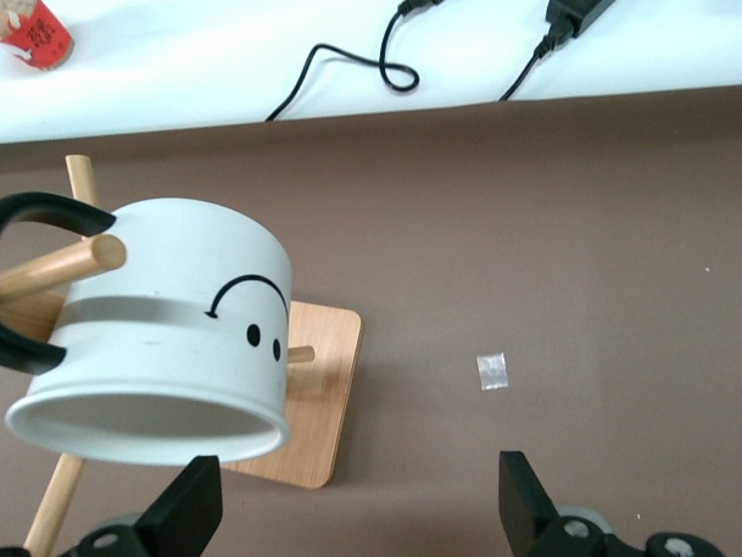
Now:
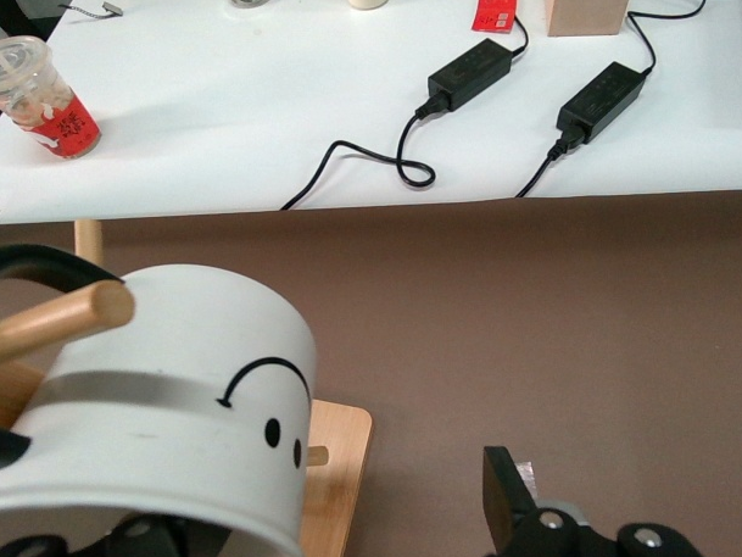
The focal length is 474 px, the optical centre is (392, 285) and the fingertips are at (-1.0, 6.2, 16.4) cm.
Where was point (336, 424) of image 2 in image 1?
[329, 325]
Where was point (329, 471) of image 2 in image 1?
[325, 365]
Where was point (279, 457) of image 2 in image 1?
[260, 353]
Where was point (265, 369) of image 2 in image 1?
[243, 285]
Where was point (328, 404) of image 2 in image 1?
[321, 307]
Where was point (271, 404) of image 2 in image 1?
[250, 313]
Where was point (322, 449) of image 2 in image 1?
[308, 348]
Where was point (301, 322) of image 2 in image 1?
[275, 242]
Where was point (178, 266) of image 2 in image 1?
[162, 200]
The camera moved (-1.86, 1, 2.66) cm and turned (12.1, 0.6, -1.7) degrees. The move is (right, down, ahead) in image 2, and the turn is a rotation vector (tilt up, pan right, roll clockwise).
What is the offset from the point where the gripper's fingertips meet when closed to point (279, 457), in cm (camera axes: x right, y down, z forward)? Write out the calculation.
Match in image 1: (260, 353)
Lens distortion: small
Corrected for the turn = (260, 353) rotated by (-12.1, -0.6, 1.7) degrees = (244, 456)
Parallax in x = 244 - 279 = -35 px
Pixels from centre = 244 - 392 = -148 px
Depth = (focal length × move right - pixels from centre × move ahead) / parallax = (474 × (-1.86) - (-148) × 2.66) / (-35) = (-881.64 - (-393.68)) / (-35) = -487.96 / (-35) = 13.9 cm
Right of the camera = (x - centre x) × depth / focal length = (279 - 392) × 13.9 / 474 = -3.3 cm
Down from the camera = (y - centre y) × depth / focal length = (457 - 285) × 13.9 / 474 = 5.0 cm
Offset = (right, down, depth) - fingertips = (-3.3, 5.0, 13.9) - (-1.0, 6.2, 16.4) = (-2.3, -1.2, -2.5) cm
If I closed now, would that point be between the fingertips? maybe
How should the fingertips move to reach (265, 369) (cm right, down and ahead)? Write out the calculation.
Match in image 1: (243, 285)
Lens distortion: small
Corrected for the turn = (243, 285) rotated by (-12.1, -0.6, 1.7) degrees = (233, 382)
Parallax in x = 233 - 265 = -32 px
Pixels from centre = 233 - 392 = -159 px
Depth = (focal length × move right - pixels from centre × move ahead) / parallax = (474 × (-1.86) - (-159) × 2.66) / (-32) = (-881.64 - (-422.94)) / (-32) = -458.7 / (-32) = 14.3 cm
Right of the camera = (x - centre x) × depth / focal length = (265 - 392) × 14.3 / 474 = -3.8 cm
Down from the camera = (y - centre y) × depth / focal length = (369 - 285) × 14.3 / 474 = 2.5 cm
Offset = (right, down, depth) - fingertips = (-3.8, 2.5, 14.3) - (-1.0, 6.2, 16.4) = (-2.8, -3.7, -2.1) cm
If I closed now, would that point be between the fingertips? no
